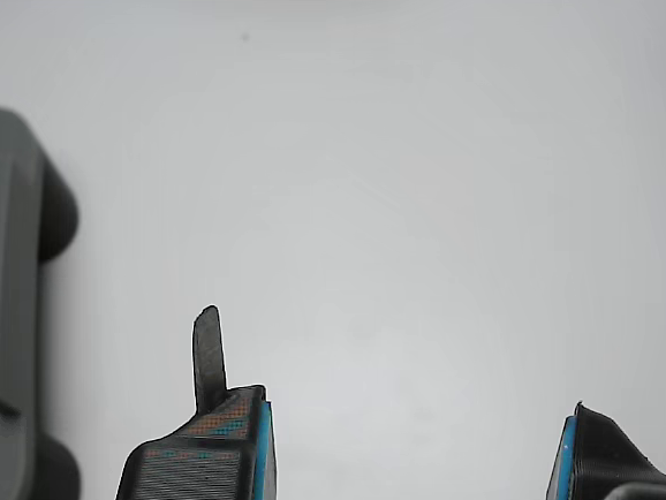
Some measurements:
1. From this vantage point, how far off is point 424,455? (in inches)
10.7
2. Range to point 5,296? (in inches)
9.3
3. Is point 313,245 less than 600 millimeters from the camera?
Yes
